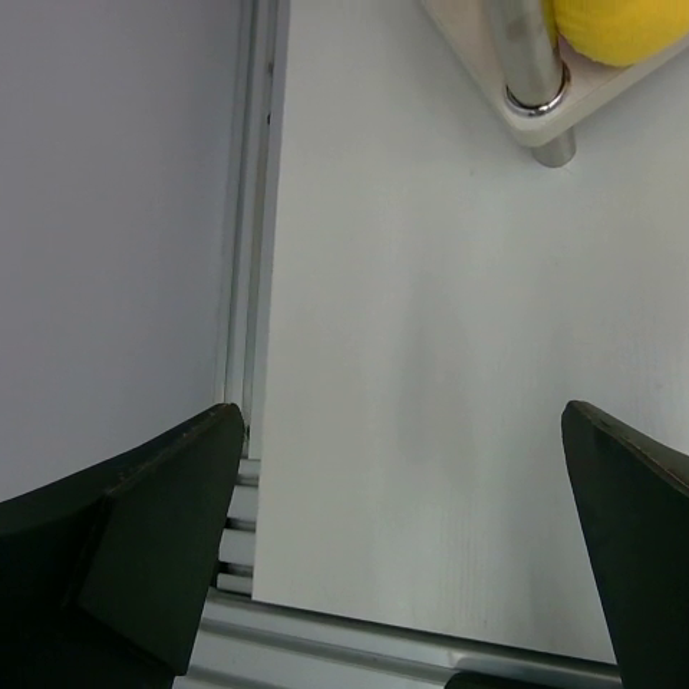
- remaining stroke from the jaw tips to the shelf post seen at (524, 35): 14.3 centimeters
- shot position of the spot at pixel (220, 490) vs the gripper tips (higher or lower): lower
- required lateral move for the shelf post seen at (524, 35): right
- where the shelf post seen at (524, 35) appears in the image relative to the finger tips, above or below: above
